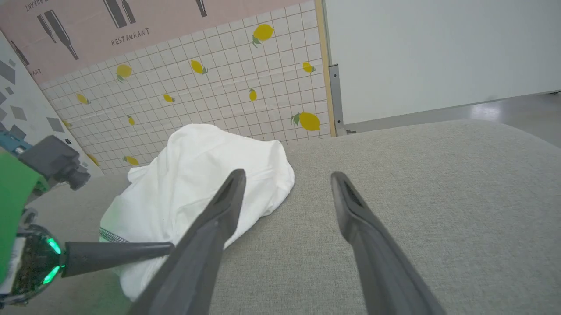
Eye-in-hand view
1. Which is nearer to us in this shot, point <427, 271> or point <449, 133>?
point <427, 271>
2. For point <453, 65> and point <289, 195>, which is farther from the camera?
point <453, 65>
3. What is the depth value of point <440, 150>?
32.1 cm
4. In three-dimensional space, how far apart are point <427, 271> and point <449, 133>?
27.9 cm
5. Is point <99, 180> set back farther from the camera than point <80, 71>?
no
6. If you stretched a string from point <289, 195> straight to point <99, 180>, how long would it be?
48.0 cm
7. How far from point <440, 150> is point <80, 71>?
126.9 cm
